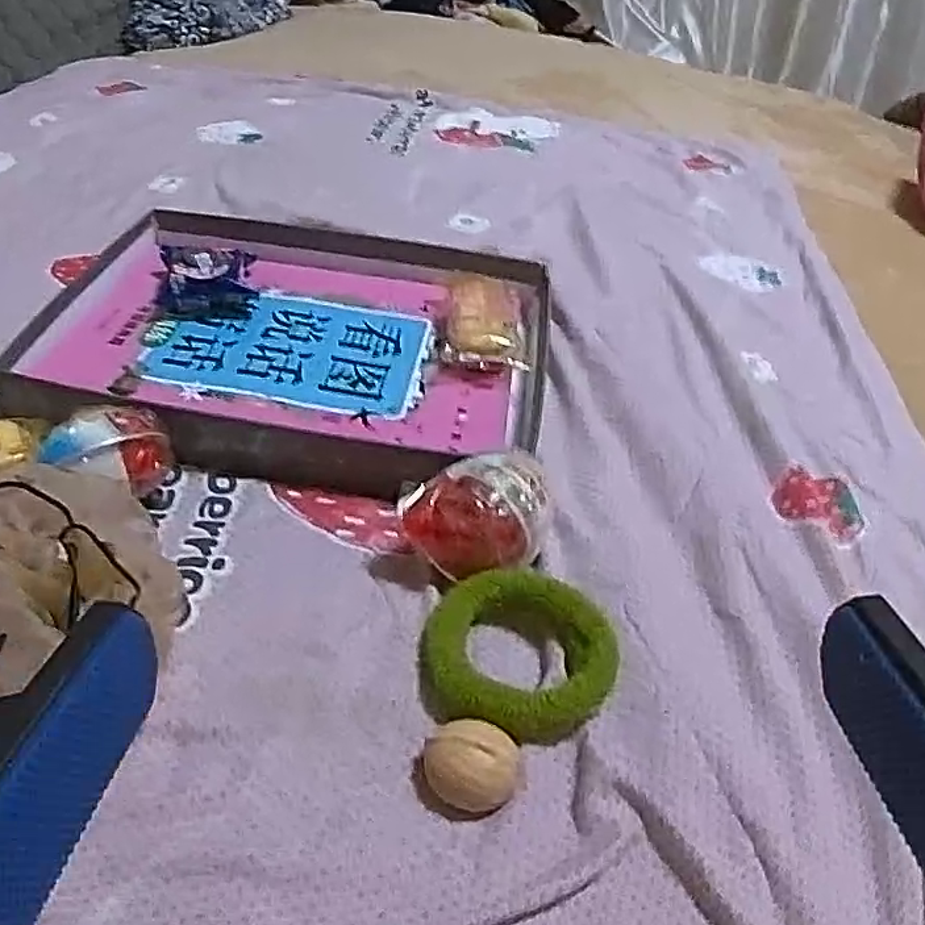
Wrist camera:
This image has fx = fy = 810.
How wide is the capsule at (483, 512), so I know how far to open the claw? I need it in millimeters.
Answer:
Around 65mm
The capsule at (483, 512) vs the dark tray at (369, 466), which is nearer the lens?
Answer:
The capsule
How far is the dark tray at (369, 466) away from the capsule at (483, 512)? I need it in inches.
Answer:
Around 3.1in
